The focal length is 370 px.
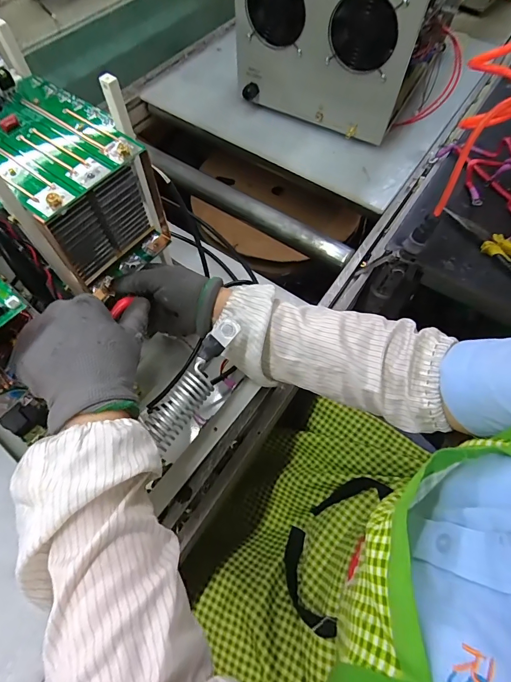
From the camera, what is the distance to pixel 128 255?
44.5 centimetres

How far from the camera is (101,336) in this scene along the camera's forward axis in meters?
0.304

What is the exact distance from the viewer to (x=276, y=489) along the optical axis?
60.7cm

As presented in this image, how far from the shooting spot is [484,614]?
213 mm

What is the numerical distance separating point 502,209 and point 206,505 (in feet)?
2.175

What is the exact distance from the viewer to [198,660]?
25.6cm

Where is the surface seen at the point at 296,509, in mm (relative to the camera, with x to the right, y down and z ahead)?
(63, 258, 600)

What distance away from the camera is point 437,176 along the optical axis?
26.60 inches

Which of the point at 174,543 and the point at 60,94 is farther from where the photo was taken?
the point at 60,94

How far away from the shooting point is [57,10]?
0.928 metres

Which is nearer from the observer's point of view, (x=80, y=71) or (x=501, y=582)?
(x=501, y=582)

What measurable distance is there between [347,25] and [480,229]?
0.387 meters

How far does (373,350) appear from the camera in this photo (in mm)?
359

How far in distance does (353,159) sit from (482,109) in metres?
0.396

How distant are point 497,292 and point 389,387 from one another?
32.6 centimetres

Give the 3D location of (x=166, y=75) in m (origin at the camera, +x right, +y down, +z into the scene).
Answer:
(-0.206, -0.615, 0.815)

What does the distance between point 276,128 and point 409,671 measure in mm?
794

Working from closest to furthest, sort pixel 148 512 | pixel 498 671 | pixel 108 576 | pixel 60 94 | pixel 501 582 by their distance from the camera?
pixel 498 671 < pixel 501 582 < pixel 108 576 < pixel 148 512 < pixel 60 94

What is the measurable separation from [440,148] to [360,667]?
2.652 ft

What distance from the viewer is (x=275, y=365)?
0.403 m

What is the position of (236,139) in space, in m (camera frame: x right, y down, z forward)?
(-0.039, -0.410, 0.723)

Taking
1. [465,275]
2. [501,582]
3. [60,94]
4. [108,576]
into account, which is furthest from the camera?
[465,275]

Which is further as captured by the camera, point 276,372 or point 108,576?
point 276,372
